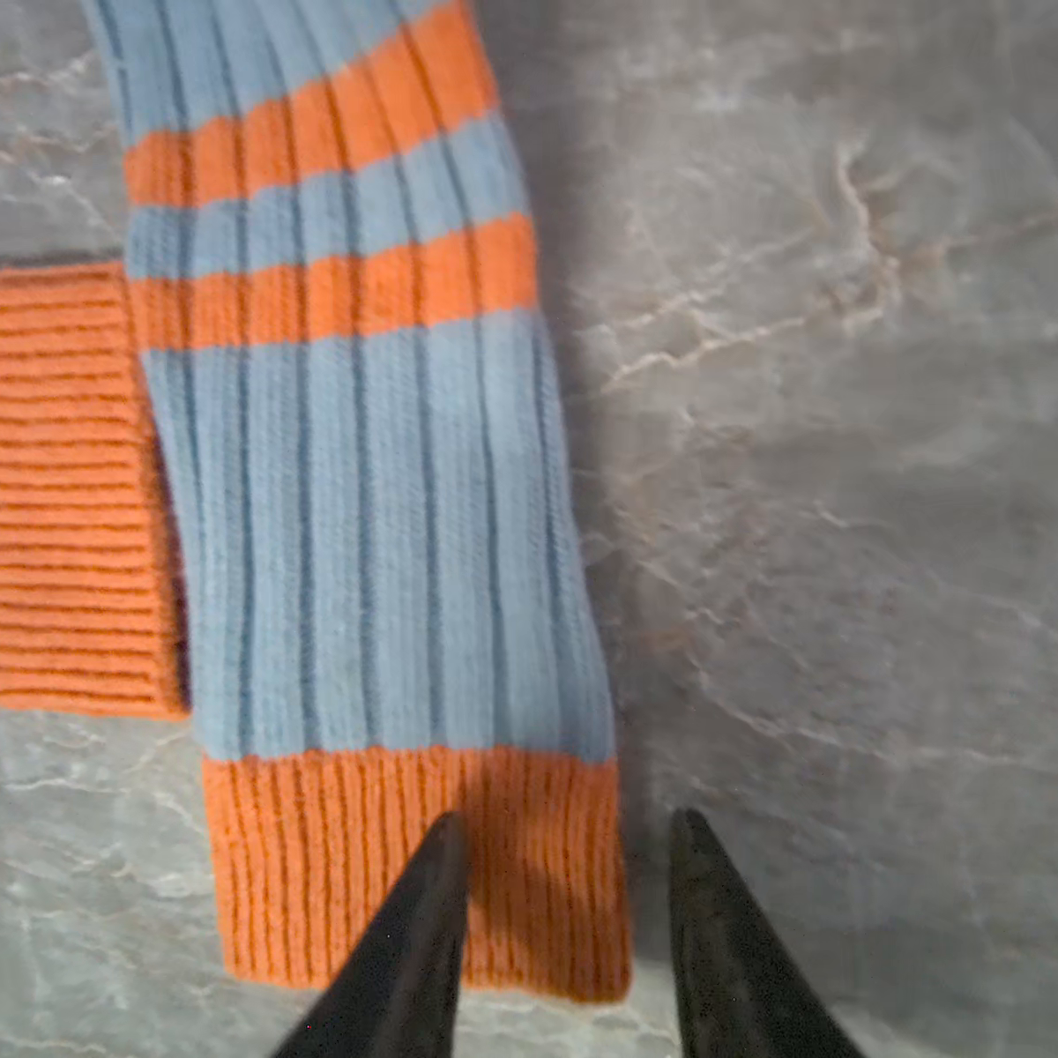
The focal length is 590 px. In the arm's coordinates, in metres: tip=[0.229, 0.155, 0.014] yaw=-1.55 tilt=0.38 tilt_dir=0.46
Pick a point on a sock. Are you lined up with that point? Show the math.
Sock: pixel (396, 666)
Spot straight below the gripper: (565, 852)
Offset right in the image ~ -0.026 m
Offset up in the image ~ 0.030 m
Image right, in the arm's axes = (cos(yaw), sin(yaw)) = (cos(-1.55), sin(-1.55)) = (0.021, -1.000)
Image up, in the arm's axes = (-sin(yaw), cos(yaw)) = (1.000, 0.021)
Move = offset right * image right + offset up * image up = -0.026 * (0.021, -1.000) + 0.030 * (1.000, 0.021) = (0.029, 0.027) m
Goal = tip + move = (0.229, 0.155) + (0.029, 0.027) = (0.258, 0.182) m
Distance to move = sqrt(0.029**2 + 0.027**2) = 0.040 m
Lined up (within 0.02 m)? 0.040 >= 0.02, so no
